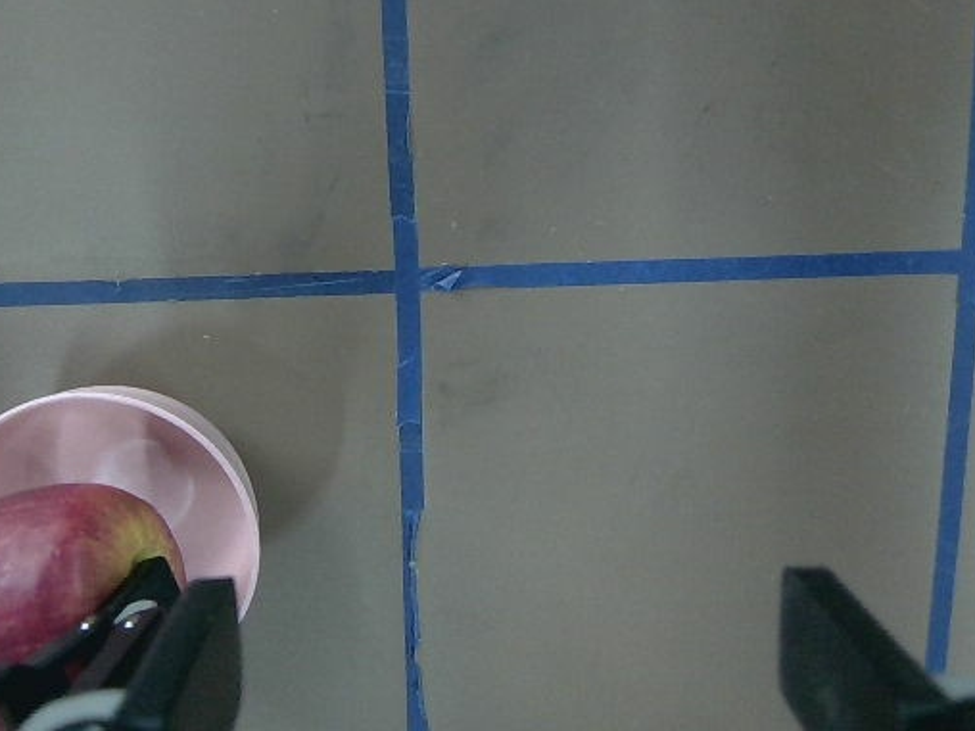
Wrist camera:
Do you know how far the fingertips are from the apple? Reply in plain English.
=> Estimated at 0.18 m.
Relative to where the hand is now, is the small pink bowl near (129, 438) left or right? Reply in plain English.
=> Left, as far as I can tell.
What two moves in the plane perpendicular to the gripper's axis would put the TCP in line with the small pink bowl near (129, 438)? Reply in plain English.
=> Move 0.14 m left and 0.03 m down.
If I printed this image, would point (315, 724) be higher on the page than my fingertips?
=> No.
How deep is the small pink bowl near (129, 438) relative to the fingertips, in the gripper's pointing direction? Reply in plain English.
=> 0.21 m forward.
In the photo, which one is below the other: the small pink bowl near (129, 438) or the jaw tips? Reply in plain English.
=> The jaw tips appear below the small pink bowl near (129, 438) in the photo.
